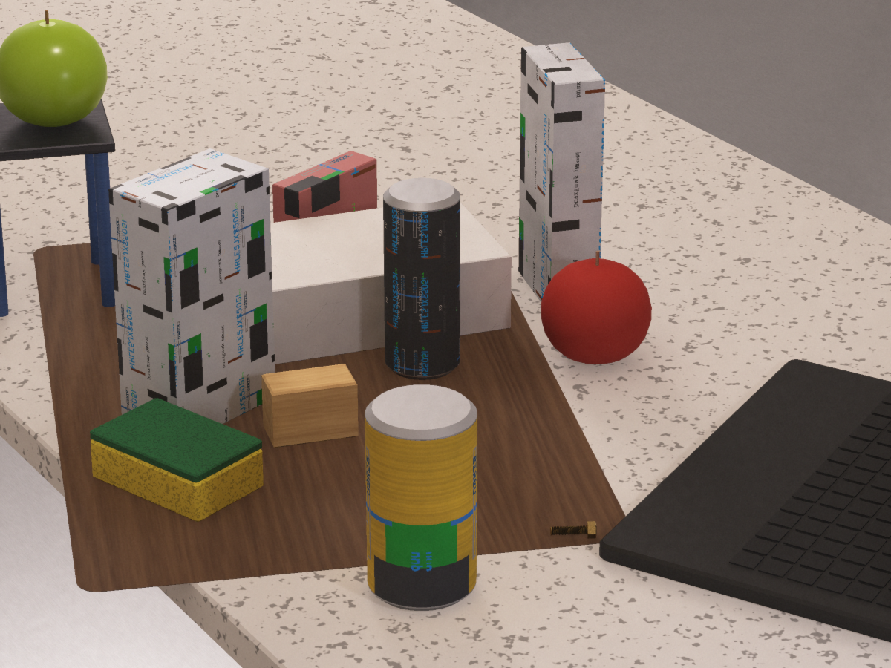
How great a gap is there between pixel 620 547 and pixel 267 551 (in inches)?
8.59

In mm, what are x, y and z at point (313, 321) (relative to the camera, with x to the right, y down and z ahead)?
(-93, -9, 1905)

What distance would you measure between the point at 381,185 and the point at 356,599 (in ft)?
2.13

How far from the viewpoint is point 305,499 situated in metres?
1.73

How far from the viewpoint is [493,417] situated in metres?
1.84

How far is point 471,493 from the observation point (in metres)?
1.59

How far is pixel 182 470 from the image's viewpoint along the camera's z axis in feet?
5.57

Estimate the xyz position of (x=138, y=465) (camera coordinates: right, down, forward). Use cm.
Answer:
(-19.6, 8.4, 172.3)

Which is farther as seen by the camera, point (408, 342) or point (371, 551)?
point (408, 342)

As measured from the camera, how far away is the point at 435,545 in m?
1.59

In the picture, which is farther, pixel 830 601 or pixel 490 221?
pixel 490 221

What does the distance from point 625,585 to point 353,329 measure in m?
0.37

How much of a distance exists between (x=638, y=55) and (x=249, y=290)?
2847 mm

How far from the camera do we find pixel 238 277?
1.80 metres

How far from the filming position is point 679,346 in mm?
1937

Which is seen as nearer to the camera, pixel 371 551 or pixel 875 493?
pixel 371 551

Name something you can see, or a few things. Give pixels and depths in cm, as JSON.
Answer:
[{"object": "box", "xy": [194, 285], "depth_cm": 176.4}, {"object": "sponge", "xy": [177, 459], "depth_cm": 171.0}]

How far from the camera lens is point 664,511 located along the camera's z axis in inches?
66.79
